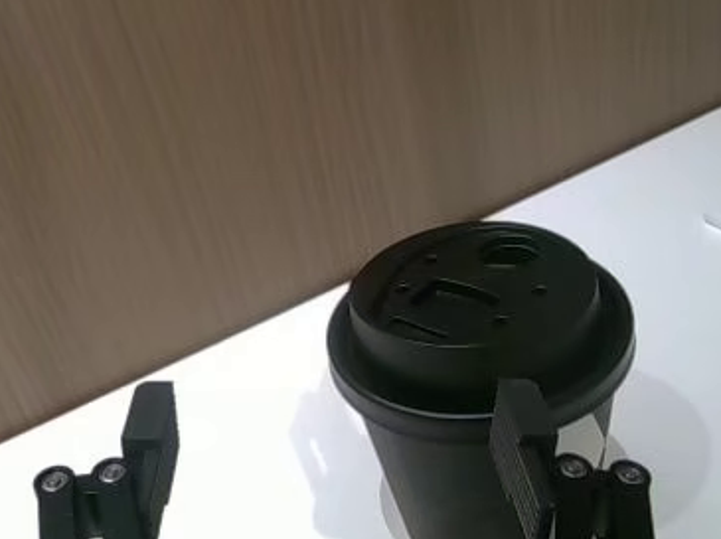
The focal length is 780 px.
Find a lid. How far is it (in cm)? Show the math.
Position in the image: (465, 305)
Opposite edges: (333, 321), (631, 324)
Size in pixels = √((631 − 333)² + (324 − 321)²) = 298 px
Actual size ≈ 8.7 cm
Distance from the camera = focal length × actual size ÷ size in pixels = 780 × 8.7 ÷ 298 = 22.8 cm
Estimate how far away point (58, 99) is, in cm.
34.0
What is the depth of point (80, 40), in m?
0.333
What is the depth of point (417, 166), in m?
0.440
